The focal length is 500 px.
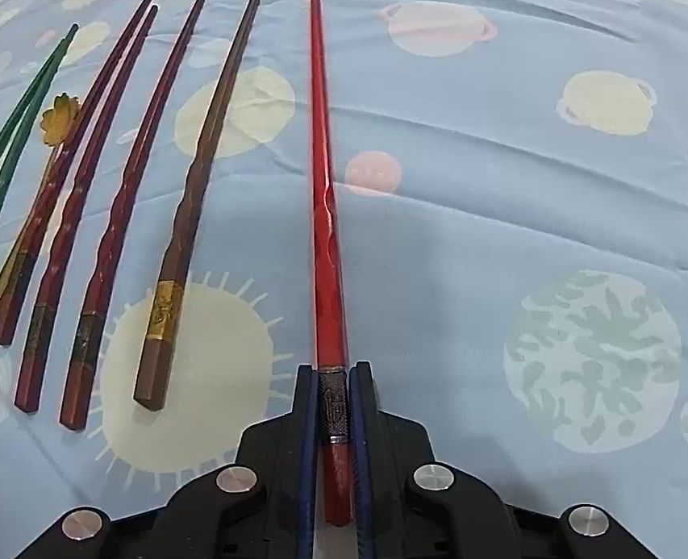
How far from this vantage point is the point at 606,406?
11.4 cm

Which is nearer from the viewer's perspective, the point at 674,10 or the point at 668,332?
the point at 668,332

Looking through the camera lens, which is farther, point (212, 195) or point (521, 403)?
point (212, 195)

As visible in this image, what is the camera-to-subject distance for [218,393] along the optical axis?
13.7 cm

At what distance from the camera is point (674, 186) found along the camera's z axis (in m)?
0.137

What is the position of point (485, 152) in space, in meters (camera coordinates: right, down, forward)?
(0.047, -0.041, 0.157)

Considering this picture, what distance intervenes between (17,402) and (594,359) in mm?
182

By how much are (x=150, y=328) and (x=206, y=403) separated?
0.098 ft

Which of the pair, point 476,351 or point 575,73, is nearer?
point 476,351

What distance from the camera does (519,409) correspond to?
0.119m

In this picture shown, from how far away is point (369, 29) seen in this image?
0.655ft

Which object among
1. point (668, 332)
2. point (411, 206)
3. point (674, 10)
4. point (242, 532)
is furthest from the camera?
point (674, 10)

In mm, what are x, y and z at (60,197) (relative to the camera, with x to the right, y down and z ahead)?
(-124, -35, 192)

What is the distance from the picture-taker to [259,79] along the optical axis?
19.7 centimetres

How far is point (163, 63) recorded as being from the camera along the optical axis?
22.2 cm

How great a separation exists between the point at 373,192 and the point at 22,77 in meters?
0.269

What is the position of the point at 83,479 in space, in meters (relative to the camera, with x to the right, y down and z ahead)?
(-0.080, 0.062, 0.130)

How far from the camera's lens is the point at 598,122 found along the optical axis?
0.154 m

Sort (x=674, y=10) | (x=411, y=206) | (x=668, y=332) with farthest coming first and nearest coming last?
(x=674, y=10), (x=411, y=206), (x=668, y=332)

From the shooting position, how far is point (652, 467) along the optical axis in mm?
104

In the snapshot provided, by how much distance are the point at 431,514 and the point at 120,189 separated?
0.163 meters

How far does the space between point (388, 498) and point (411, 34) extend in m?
0.184

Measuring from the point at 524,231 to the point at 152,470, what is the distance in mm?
129
